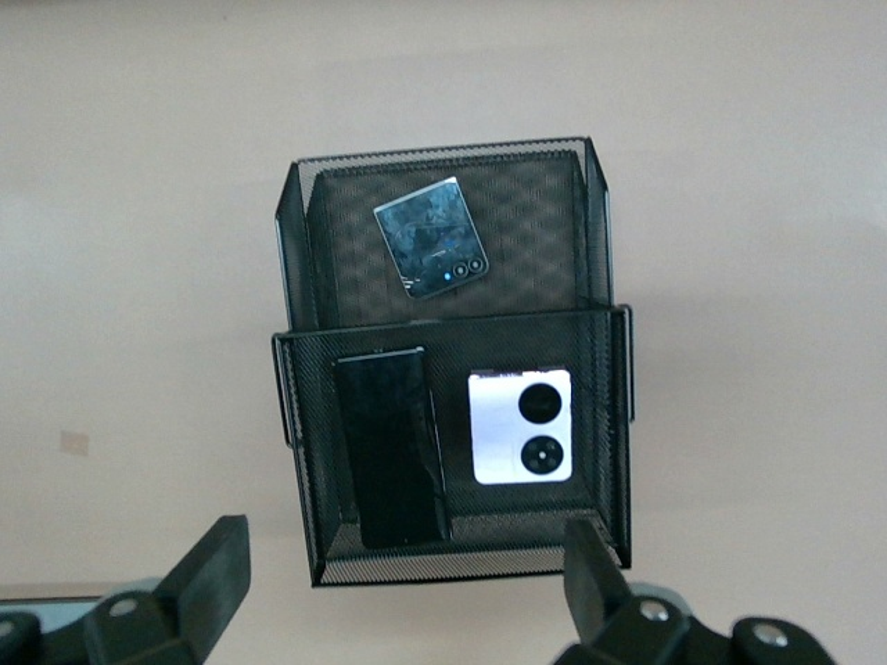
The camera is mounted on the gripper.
width (the long black phone at (385, 408))	0.070 m
the long black phone at (385, 408) depth value	0.403 m
